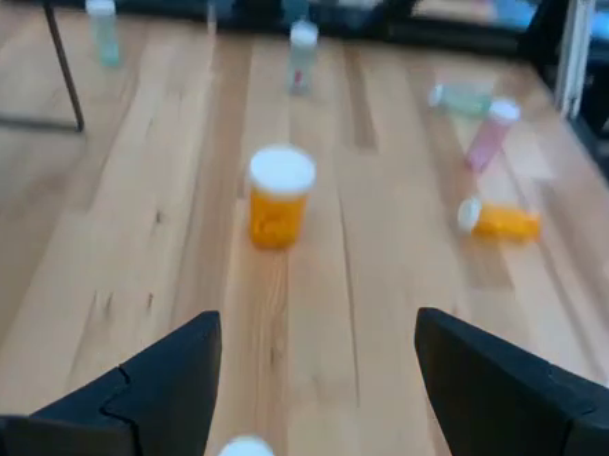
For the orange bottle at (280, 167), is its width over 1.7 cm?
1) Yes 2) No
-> 1
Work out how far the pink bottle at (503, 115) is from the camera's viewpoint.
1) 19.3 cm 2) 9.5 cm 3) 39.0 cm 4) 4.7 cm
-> 3
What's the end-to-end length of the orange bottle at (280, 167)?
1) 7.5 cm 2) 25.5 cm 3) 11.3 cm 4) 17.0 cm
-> 1
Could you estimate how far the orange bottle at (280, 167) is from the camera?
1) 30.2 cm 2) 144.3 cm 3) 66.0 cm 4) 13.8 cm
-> 1
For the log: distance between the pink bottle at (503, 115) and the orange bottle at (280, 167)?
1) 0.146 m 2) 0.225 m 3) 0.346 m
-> 2
